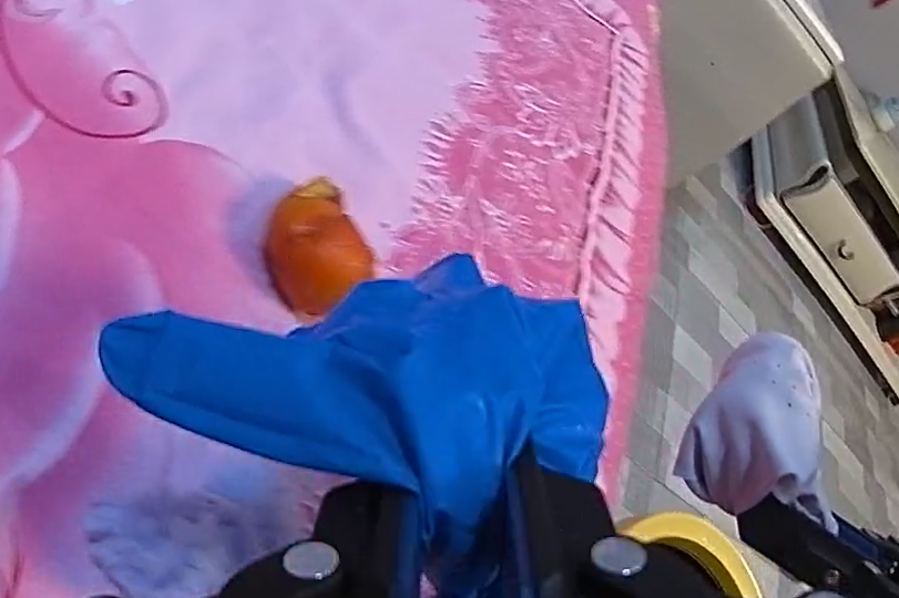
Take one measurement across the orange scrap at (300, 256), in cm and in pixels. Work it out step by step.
True size ≈ 4.3 cm
Edges: (267, 275), (359, 225)
Apparent size = sqrt((359 - 267)^2 + (275 - 225)^2) = 105 px
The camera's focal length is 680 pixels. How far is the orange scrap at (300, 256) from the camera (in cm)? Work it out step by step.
Distance from the camera = focal length * true size / apparent size = 680 * 4.3 / 105 = 27.8 cm
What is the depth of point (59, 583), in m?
0.17
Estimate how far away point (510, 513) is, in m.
0.09
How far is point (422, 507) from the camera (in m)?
0.09
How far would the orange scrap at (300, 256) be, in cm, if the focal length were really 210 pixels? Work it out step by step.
Distance from the camera = focal length * true size / apparent size = 210 * 4.3 / 105 = 8.6 cm
